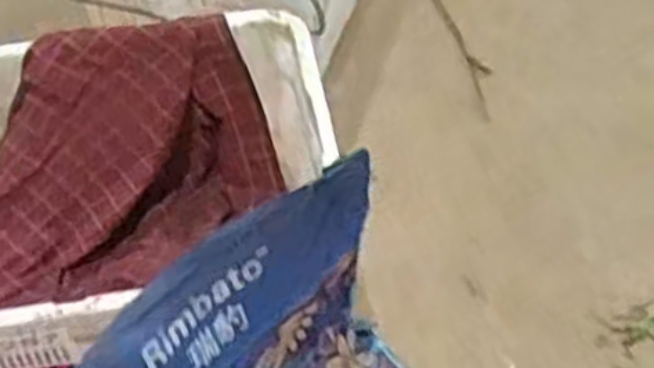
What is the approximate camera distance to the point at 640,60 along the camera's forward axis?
1675 millimetres

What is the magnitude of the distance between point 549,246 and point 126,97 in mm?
683

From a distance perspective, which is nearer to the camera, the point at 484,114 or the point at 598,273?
the point at 598,273

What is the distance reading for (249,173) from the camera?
1492 mm

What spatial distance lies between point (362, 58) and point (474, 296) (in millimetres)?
516

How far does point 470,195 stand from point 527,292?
0.19 m

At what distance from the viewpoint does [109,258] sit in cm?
148.8

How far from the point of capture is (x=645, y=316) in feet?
4.73

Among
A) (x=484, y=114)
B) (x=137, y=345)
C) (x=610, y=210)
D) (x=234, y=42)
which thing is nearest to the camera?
(x=137, y=345)

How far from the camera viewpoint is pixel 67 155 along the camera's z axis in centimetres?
142.6

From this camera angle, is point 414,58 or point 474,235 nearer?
point 474,235

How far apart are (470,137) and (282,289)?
2.722ft

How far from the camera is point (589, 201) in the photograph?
1.54 metres

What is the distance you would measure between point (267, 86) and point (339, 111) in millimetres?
281

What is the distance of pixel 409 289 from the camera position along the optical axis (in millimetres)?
1483

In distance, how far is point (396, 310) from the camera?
1.47 m

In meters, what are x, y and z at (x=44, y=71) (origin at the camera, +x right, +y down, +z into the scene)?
(-0.397, -0.159, 1.356)

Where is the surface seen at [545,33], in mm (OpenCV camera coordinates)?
(395, -271, 1759)

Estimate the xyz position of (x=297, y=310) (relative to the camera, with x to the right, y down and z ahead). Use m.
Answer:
(-0.028, 0.120, 0.926)

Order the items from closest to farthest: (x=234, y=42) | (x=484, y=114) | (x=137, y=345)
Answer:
(x=137, y=345) → (x=234, y=42) → (x=484, y=114)

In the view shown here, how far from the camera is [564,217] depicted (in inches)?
60.50

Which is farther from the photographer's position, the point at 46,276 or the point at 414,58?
the point at 414,58

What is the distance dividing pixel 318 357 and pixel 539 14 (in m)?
1.01
